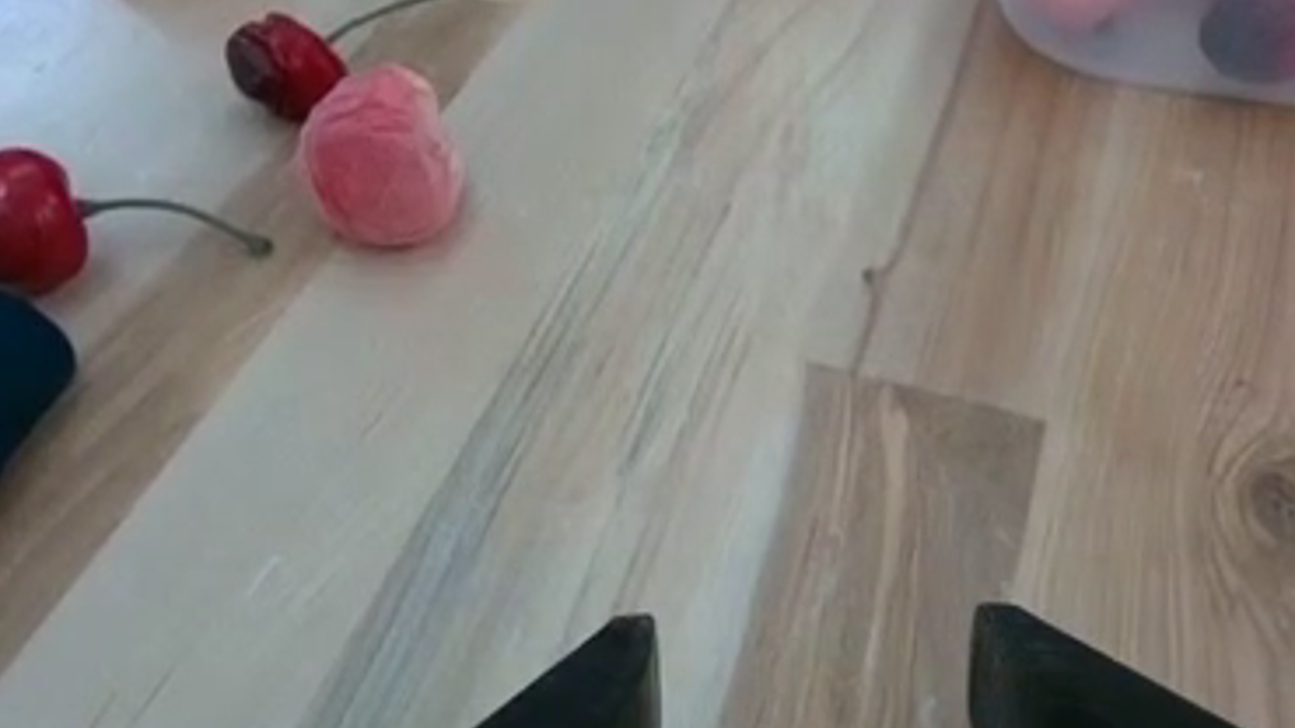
1. Tell me the width of the pink ball at pixel [379, 155] in the real world. [centimetres] Tell me briefly.
2.5 cm wide.
2. How far do you reckon the red cherry at pixel [5, 208] is from the pink ball at pixel [379, 155]? [centimetres] Answer in a sentence.
It comes to 6.4 cm.
